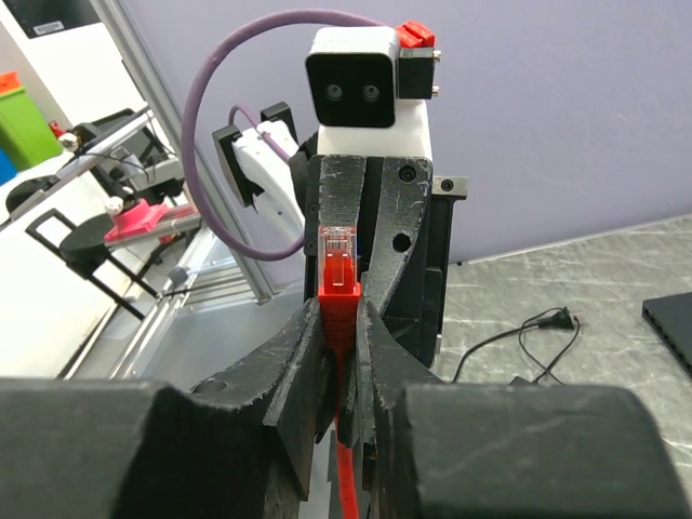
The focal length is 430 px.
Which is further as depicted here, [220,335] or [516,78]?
[220,335]

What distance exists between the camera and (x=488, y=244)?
2.504 ft

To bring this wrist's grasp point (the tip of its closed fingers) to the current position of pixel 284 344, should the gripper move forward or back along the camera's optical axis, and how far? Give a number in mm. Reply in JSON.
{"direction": "back", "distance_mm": 48}

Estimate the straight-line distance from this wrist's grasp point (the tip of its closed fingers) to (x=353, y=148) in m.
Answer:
0.092

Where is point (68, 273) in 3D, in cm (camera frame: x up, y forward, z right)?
(-9.2, 248.7, -168.6)

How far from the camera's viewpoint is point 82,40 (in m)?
2.762

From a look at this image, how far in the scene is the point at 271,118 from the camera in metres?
0.473

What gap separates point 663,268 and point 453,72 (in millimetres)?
404

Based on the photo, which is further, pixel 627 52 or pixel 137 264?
pixel 137 264

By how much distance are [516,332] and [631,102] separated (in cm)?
38.0

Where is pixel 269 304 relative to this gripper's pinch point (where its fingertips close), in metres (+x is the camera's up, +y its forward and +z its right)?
(-0.071, 0.660, -0.155)

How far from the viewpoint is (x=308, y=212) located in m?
0.207

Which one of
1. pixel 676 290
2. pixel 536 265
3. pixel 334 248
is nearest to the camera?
pixel 334 248

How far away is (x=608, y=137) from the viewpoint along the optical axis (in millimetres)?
645

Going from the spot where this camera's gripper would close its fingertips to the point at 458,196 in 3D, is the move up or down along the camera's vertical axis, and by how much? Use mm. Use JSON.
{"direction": "up", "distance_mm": 48}

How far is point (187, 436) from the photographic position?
4.0 centimetres

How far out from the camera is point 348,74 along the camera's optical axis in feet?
0.619

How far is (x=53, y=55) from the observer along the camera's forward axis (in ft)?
8.404

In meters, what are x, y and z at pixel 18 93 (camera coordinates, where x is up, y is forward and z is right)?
(0.934, 2.400, -1.911)

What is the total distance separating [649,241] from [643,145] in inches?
5.86

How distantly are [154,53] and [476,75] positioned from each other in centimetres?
46.3

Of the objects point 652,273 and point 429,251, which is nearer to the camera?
point 429,251

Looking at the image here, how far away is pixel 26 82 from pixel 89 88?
0.347 m

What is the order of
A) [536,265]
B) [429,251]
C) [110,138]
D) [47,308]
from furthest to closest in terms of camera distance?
1. [47,308]
2. [110,138]
3. [536,265]
4. [429,251]

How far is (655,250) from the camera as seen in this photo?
62.0 cm

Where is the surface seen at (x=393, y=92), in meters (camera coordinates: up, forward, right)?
(0.075, 0.192, 0.018)

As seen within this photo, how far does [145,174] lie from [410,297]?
76.7 centimetres
